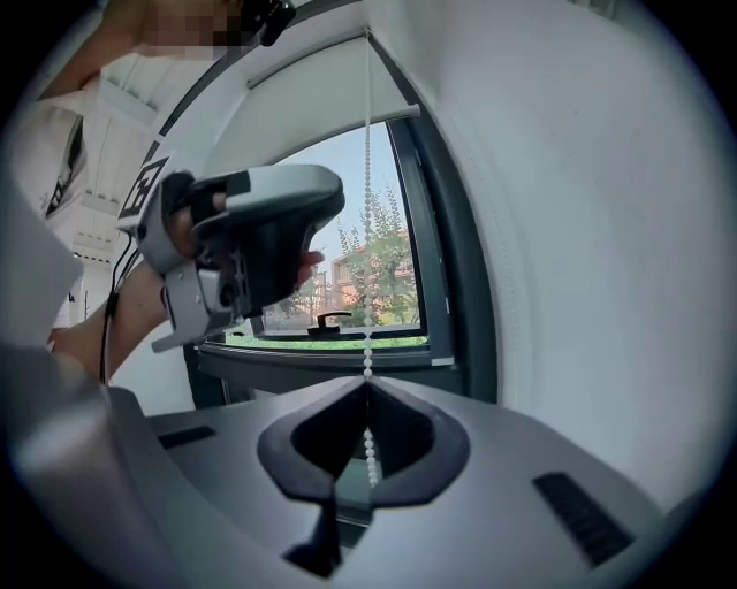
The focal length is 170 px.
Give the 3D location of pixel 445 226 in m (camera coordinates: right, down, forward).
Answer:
(0.110, -0.095, 0.232)

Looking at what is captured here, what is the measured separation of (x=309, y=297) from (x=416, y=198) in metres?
0.451

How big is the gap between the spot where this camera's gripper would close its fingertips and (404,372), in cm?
17.4

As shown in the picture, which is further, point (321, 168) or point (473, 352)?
point (473, 352)

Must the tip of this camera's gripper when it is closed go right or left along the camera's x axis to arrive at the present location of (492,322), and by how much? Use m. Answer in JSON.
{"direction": "right", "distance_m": 0.155}

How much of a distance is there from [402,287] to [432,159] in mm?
315

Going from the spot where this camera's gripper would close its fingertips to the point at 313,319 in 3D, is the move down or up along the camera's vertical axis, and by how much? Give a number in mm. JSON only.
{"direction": "down", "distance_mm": 42}

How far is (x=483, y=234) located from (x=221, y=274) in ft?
0.862

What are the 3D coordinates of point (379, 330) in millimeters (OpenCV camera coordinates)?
(30, 117, 509)

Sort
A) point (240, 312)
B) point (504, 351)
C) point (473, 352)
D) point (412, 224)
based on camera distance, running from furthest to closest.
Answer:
point (412, 224) > point (473, 352) > point (504, 351) > point (240, 312)

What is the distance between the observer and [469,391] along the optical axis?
0.611 feet

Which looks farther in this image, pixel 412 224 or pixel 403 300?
pixel 403 300

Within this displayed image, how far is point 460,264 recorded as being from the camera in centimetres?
20.5

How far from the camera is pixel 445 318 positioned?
232 mm

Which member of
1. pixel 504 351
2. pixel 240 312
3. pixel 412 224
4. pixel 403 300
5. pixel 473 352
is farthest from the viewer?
pixel 403 300

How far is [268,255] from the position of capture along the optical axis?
132 mm

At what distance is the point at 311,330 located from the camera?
0.563m

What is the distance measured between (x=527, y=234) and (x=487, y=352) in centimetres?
14.0

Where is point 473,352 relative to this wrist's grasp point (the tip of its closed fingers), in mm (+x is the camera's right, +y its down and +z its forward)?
(133, 20, 78)

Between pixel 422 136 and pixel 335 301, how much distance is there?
47.6 centimetres

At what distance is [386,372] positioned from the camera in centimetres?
25.9

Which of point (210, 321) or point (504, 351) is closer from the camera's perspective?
point (210, 321)

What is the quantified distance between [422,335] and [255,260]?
1.460ft

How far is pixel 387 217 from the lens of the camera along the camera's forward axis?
459mm

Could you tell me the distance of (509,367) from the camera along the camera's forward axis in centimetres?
14.7

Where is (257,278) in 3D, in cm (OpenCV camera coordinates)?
(-9.7, -1.1, 13.5)

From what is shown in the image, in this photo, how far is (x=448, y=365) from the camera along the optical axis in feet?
0.781
